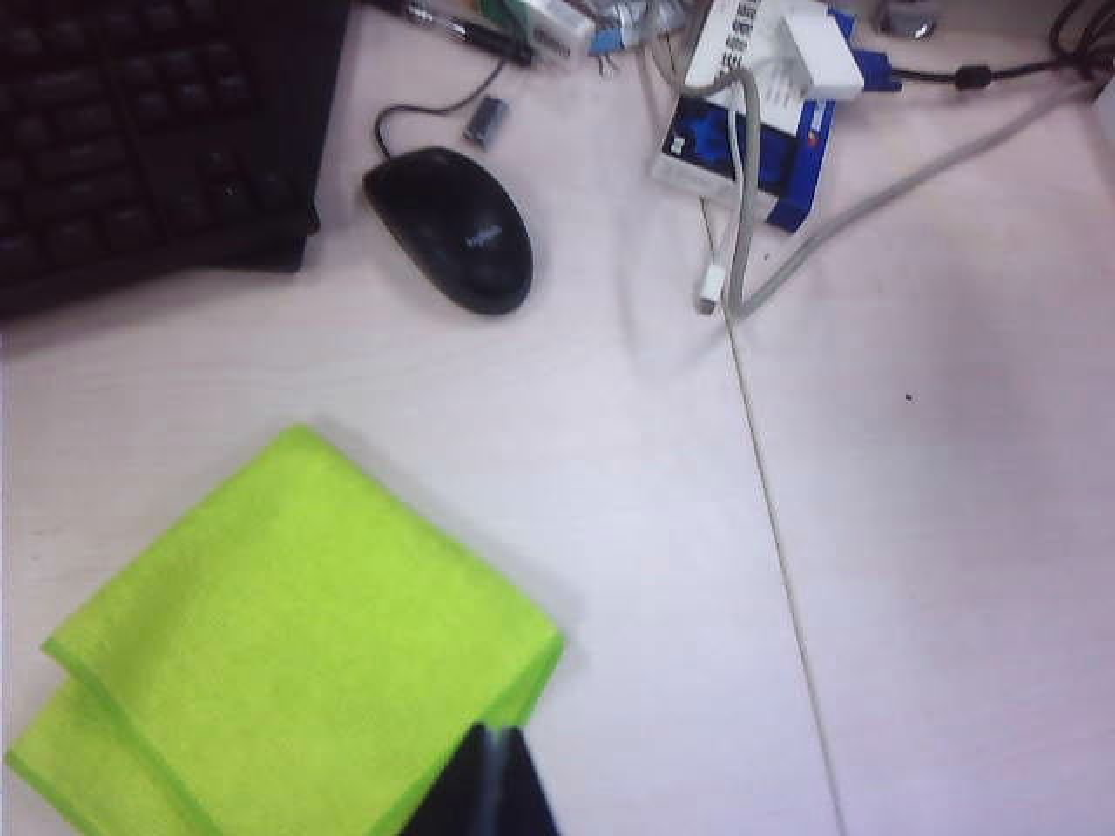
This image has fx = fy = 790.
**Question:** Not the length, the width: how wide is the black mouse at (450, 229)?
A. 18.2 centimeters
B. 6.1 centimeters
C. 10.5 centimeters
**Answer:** B

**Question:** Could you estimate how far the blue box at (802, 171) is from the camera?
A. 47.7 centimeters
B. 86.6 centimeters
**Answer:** A

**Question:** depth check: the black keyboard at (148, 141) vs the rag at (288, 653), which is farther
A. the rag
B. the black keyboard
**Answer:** B

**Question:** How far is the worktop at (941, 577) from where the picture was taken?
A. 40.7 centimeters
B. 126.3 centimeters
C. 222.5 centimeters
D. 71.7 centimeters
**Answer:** A

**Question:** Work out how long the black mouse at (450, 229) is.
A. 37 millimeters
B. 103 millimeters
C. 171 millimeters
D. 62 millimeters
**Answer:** B

